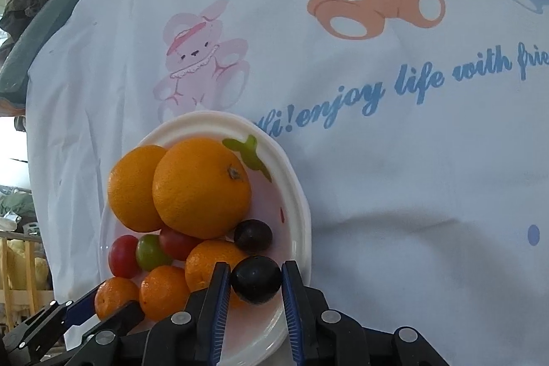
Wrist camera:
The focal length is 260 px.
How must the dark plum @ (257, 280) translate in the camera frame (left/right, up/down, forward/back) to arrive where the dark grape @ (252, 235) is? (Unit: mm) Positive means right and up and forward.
-2, +17, +32
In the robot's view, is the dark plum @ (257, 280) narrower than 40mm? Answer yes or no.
yes
